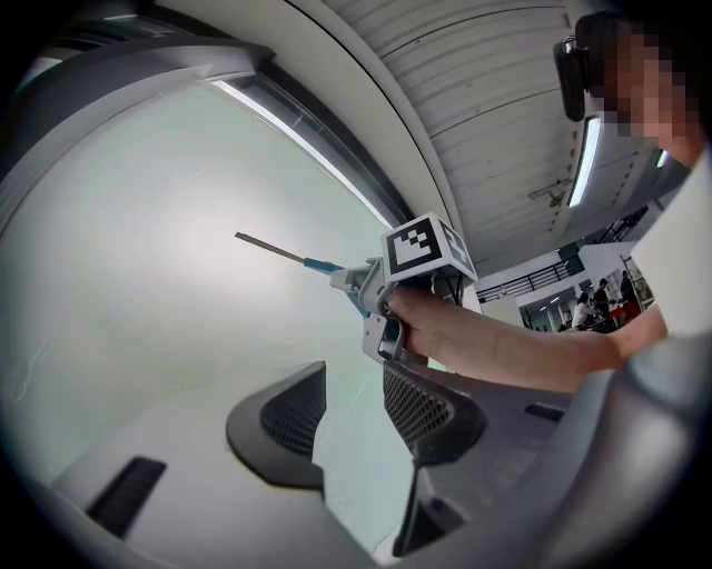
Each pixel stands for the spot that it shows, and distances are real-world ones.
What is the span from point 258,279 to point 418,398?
0.852 feet

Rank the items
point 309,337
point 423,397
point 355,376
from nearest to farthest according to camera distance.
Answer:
point 423,397
point 309,337
point 355,376

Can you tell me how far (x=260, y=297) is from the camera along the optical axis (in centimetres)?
24.0

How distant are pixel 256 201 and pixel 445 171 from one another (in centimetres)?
178.2

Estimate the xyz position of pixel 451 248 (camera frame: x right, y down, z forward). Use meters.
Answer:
(0.091, -0.031, 0.142)

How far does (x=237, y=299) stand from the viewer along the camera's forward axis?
21.0 centimetres

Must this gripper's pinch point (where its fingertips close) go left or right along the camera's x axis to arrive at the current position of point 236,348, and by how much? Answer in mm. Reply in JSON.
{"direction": "left", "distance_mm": 161}

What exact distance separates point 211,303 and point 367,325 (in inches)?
7.97

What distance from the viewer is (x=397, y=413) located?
0.263 ft

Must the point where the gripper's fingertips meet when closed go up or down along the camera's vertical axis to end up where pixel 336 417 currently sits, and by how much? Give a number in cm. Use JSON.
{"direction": "down", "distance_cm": 19.7}

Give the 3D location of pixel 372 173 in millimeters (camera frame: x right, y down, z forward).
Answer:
(134, -760, 1058)

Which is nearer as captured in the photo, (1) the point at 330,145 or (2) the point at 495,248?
(1) the point at 330,145

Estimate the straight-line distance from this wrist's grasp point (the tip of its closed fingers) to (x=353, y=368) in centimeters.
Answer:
26.7

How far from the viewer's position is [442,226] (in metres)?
0.152

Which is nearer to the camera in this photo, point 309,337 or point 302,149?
point 309,337

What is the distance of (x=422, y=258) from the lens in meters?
0.149

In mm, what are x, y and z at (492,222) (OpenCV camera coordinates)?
(1979, -846, 1921)

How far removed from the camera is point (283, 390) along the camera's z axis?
60mm

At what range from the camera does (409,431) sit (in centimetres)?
6.8

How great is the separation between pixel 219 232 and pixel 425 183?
4.793ft

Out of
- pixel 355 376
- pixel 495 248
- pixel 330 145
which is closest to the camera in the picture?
pixel 355 376

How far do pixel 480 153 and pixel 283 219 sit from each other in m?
1.893

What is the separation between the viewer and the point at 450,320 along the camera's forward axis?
0.148 metres

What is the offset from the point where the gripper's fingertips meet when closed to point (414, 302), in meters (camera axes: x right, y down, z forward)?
(0.057, -0.031, 0.062)

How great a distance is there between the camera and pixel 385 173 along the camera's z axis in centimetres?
113.3

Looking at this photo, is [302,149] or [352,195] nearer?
[302,149]

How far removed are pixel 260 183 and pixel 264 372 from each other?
1.172 feet
